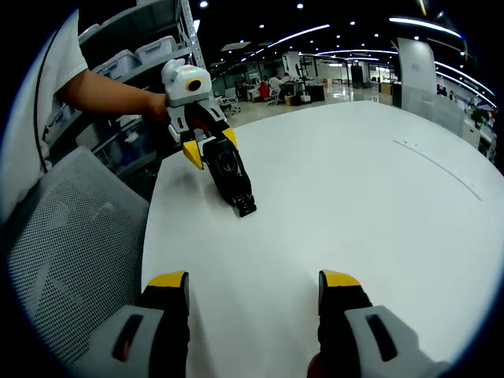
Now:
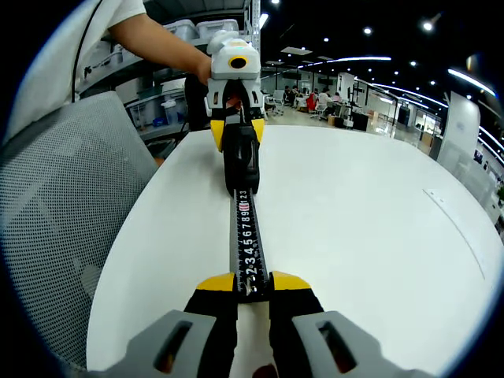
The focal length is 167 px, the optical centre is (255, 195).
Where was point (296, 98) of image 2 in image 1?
[248, 91]
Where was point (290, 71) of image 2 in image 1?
[235, 66]
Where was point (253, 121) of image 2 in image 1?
[224, 132]
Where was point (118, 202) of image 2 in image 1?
[126, 251]
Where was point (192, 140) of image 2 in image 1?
[167, 167]
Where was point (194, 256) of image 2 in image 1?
[223, 271]
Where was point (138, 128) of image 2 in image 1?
[110, 171]
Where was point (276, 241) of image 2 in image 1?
[288, 231]
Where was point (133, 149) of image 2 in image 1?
[120, 194]
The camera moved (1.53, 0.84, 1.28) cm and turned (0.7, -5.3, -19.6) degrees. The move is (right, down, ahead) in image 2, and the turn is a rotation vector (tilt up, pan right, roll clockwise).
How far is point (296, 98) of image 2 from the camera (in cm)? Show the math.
Match in image 1: (248, 91)
Lens distortion: too large to triangulate
Depth by eye ≈ 485.6 cm
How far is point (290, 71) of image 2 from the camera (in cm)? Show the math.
Match in image 1: (235, 66)
Lens distortion: too large to triangulate
Depth by eye ≈ 461.5 cm
